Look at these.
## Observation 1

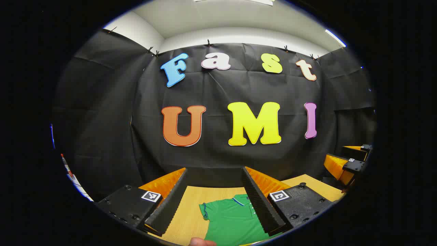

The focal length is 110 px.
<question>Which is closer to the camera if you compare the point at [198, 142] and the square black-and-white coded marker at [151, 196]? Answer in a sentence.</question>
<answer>The closer one is the square black-and-white coded marker at [151, 196].</answer>
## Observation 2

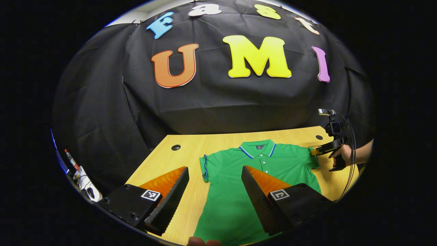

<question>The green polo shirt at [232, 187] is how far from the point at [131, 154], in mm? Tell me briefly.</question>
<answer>Best guess: 717 mm.</answer>
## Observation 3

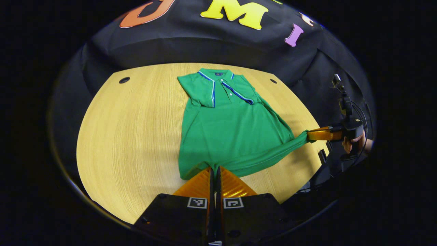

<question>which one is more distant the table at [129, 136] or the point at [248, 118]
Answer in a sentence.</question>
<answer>I think the point at [248, 118].</answer>
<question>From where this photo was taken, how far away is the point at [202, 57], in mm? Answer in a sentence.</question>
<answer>Its depth is about 475 mm.</answer>
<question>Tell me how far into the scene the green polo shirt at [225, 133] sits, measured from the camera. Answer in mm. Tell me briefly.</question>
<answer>269 mm, roughly.</answer>
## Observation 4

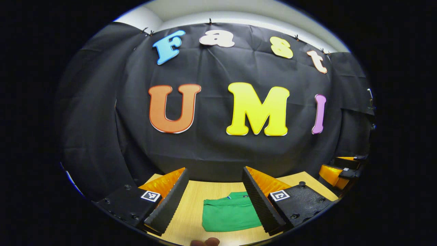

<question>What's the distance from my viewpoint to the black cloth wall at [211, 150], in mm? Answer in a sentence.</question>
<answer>That's 543 mm.</answer>
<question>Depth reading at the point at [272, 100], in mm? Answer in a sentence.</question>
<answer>That's 511 mm.</answer>
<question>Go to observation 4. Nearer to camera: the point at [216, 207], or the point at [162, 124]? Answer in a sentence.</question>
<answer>The point at [216, 207] sits closer.</answer>
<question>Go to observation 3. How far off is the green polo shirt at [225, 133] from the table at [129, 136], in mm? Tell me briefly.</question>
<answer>Around 243 mm.</answer>
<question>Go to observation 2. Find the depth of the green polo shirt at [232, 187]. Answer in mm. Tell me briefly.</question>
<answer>Approximately 283 mm.</answer>
